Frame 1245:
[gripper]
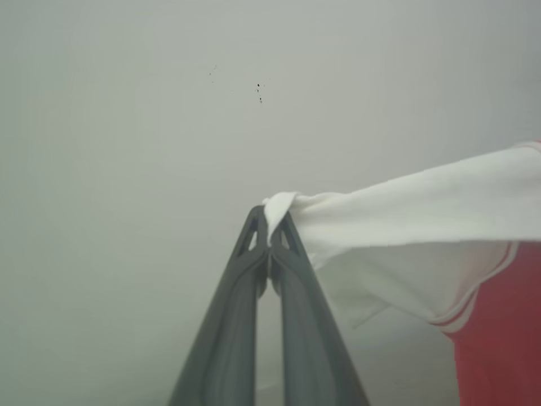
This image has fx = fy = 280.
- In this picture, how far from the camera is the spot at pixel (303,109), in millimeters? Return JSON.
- {"estimate_mm": 534}
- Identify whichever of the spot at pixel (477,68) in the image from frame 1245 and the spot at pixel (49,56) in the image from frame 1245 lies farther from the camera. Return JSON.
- {"estimate": "spot at pixel (477,68) in the image from frame 1245"}
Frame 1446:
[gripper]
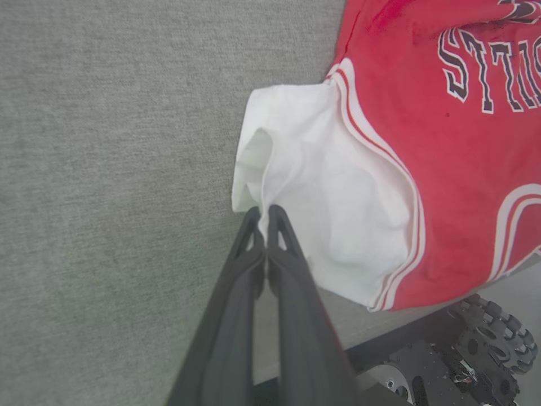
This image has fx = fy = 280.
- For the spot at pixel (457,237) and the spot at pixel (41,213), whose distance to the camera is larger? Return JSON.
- {"estimate": "spot at pixel (457,237)"}
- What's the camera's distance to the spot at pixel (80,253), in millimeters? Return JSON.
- {"estimate_mm": 123}
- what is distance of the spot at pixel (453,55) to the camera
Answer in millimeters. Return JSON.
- {"estimate_mm": 191}
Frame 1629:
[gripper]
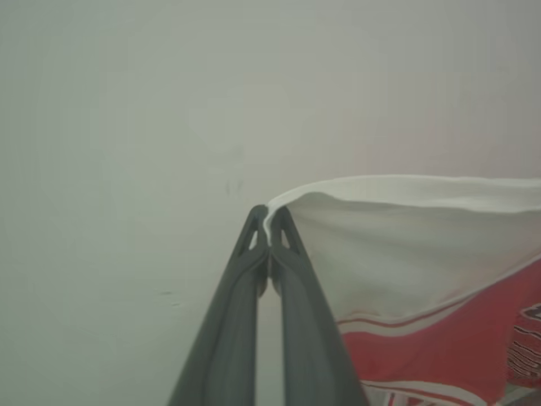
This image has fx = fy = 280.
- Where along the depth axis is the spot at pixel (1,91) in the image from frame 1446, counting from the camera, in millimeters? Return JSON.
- {"estimate_mm": 115}
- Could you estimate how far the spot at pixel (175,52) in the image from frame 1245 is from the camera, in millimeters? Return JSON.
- {"estimate_mm": 492}
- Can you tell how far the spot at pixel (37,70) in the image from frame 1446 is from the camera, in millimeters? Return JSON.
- {"estimate_mm": 120}
